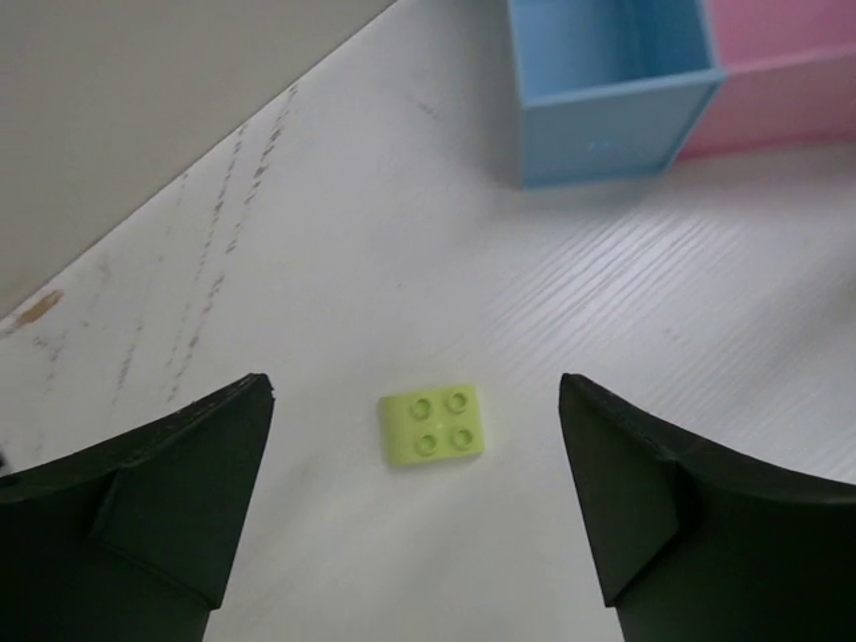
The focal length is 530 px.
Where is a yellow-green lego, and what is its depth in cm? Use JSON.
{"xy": [432, 424], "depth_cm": 24.5}
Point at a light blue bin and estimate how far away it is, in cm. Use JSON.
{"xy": [613, 96], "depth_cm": 19.6}
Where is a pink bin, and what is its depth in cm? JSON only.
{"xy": [746, 113], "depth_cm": 22.4}
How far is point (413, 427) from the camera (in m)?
0.246
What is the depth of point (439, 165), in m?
0.275
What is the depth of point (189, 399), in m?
0.269
